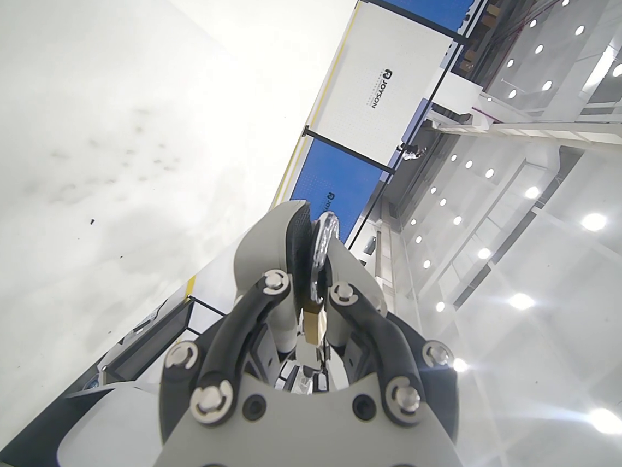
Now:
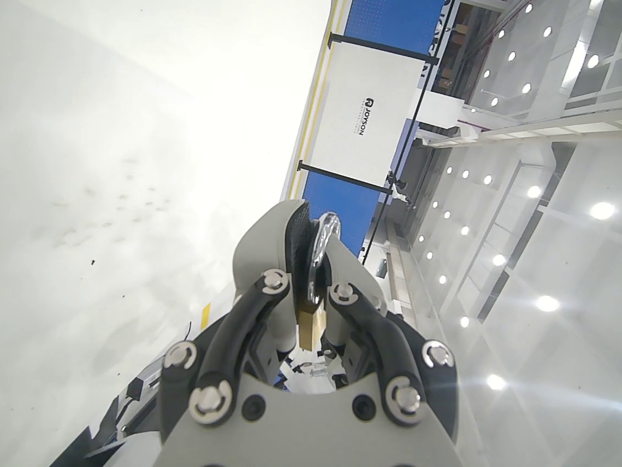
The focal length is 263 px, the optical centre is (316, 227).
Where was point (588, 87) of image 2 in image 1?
[608, 95]
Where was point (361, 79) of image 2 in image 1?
[383, 47]
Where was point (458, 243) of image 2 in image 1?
[449, 231]
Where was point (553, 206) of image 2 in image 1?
[547, 210]
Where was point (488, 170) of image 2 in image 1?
[492, 164]
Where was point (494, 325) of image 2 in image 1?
[467, 313]
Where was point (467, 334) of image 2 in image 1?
[441, 318]
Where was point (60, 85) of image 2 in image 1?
[70, 11]
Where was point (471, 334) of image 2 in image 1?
[444, 319]
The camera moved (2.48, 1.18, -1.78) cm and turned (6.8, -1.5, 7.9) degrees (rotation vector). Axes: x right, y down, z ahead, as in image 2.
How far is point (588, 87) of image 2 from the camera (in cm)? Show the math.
Same point in image 1: (608, 95)
Lens distortion: too large to triangulate
Depth ~ 502.9 cm
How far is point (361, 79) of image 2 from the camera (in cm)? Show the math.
Same point in image 1: (383, 47)
Lens distortion: small
Without the rotation = (383, 47) rotated by (-6.8, 1.5, -7.9) degrees = (364, 81)
Parallax in x = 364 - 361 = 3 px, too small to triangulate
Depth ~ 292.8 cm
